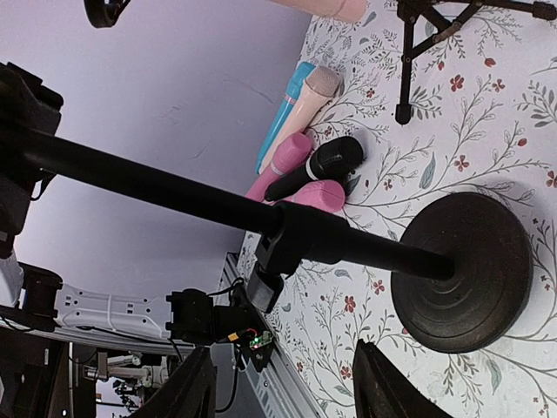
[request] Would the microphone @ (337, 157) remain out ahead of the end effector after it moves 400 mm forward? (Y/N)
[reply] N
[request] what's the forward distance to the round-foot stand @ (459, 313) from the fingertips along the gripper's axis
[reply] 53 mm
[request] Would a move to the left bring the gripper in line with the round-foot stand @ (459, 313)? (Y/N)
[reply] N
[request] Which way should I jog the tool to line it up with the microphone @ (337, 157), left or right?
[reply] right
